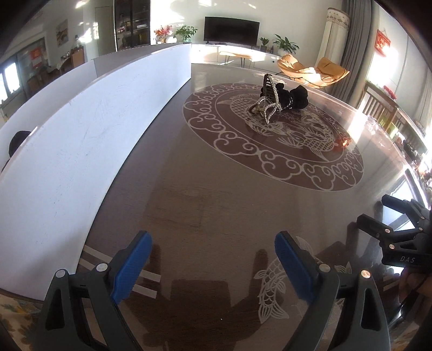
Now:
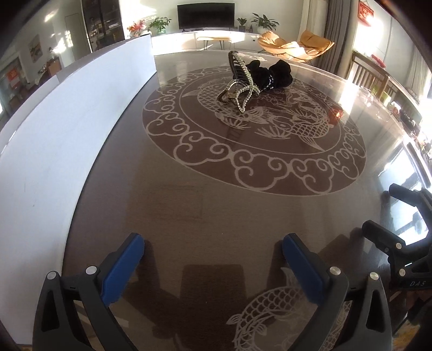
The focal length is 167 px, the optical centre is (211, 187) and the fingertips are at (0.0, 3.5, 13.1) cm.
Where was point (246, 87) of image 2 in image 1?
[272, 104]
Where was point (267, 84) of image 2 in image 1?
[287, 104]
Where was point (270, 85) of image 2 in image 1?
[289, 106]
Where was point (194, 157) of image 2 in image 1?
[230, 149]
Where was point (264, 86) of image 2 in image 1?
[285, 106]
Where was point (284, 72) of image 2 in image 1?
[302, 96]
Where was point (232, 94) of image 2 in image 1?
[261, 108]
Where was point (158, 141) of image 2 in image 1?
[200, 133]
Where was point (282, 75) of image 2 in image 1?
[300, 99]
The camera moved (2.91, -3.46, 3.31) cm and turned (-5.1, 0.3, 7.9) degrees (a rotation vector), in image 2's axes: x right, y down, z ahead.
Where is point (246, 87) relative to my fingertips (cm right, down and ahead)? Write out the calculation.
Same point in image 1: (272, 104)
Lens distortion: too large to triangulate
Estimated depth ≈ 16.4 cm
Right of the camera ≈ 4.0 cm
Down from the camera ≈ -11.5 cm
From the fingertips = (right, down, depth) - fingertips = (4.0, -11.5, 16.4) - (0.0, 3.5, 13.1) = (4.0, -15.0, 3.3) cm
Between the fingers? no
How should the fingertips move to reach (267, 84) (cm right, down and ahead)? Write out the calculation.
Same point in image 1: (287, 104)
Lens distortion: large, but it mostly cancels out here
Corrected for the turn = (287, 104) rotated by (5.1, -0.3, -7.9) degrees = (276, 74)
Parallax in y = 74 - 84 = -10 px
Pixels from centre = 74 - 187 = -113 px
Depth = (focal length × move down - pixels from centre × move ahead) / parallax = (167 × (-3.46) - (-113) × 3.31) / (-10) = (-577.82 - (-374.03)) / (-10) = -203.79 / (-10) = 20.4 cm
Right of the camera ≈ 8.4 cm
Down from the camera ≈ -15.3 cm
From the fingertips = (right, down, depth) - fingertips = (8.4, -15.3, 20.4) - (0.0, 3.5, 13.1) = (8.4, -18.8, 7.3) cm
Between the fingers? no
